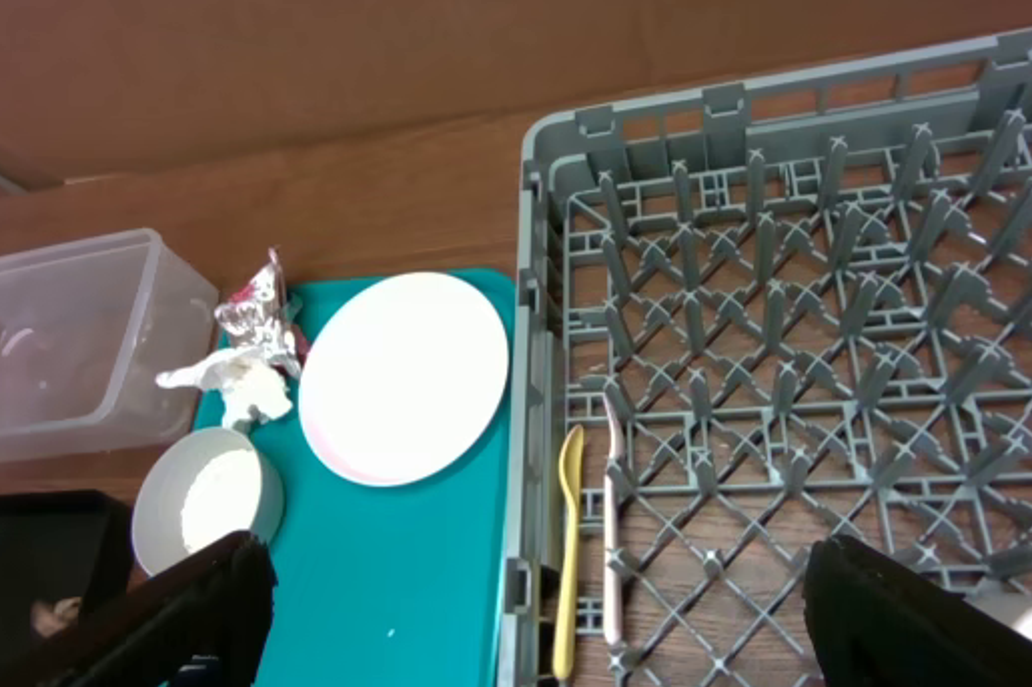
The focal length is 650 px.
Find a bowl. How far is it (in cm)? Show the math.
Pixel: (251, 511)
Opposite edges: (132, 515), (276, 474)
Size in pixels = √((276 − 132)² + (515 − 474)²) = 150 px
Actual size ≈ 12.5 cm
Distance from the camera = focal length × actual size / size in pixels = 650 × 12.5 / 150 = 54.2 cm
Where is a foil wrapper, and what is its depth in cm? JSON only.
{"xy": [255, 313], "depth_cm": 57.9}
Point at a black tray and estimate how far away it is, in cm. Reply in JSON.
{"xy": [43, 539], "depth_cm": 58.4}
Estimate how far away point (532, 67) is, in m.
0.610
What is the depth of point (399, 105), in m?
0.671
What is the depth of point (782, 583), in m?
0.402
